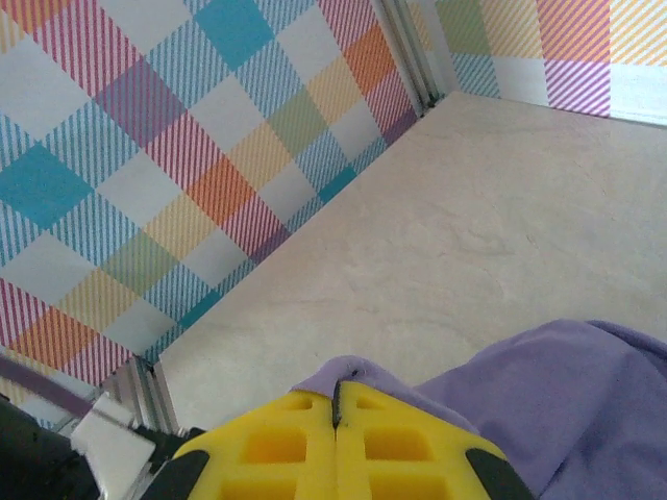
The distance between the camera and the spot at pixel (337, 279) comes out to 589 mm.
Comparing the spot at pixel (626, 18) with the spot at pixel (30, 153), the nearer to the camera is the spot at pixel (626, 18).
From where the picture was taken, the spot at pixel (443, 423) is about 72 mm away.
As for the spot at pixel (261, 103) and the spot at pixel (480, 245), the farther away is the spot at pixel (261, 103).
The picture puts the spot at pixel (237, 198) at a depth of 692 mm.
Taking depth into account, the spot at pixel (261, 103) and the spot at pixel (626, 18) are 476 mm apart.
